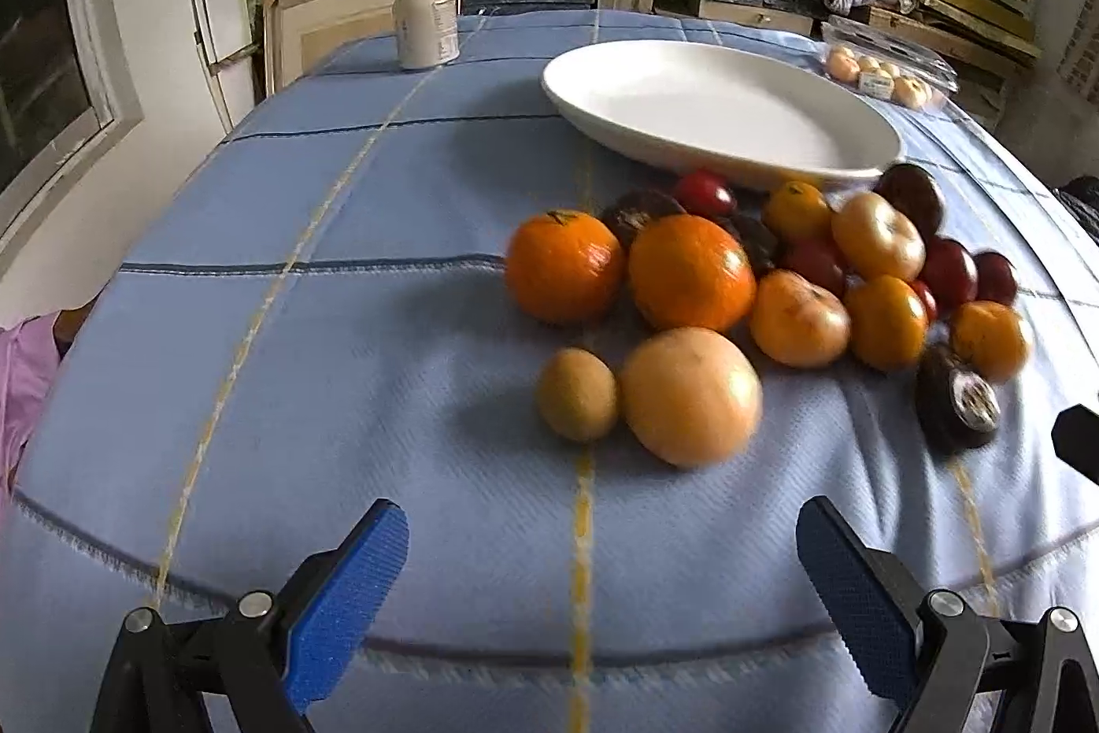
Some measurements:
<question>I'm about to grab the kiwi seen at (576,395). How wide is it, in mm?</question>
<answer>Approximately 28 millimeters.</answer>
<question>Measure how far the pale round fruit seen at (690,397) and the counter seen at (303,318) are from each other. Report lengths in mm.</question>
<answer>Approximately 173 millimeters.</answer>
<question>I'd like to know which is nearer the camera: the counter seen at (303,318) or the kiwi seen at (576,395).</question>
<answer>The kiwi.</answer>
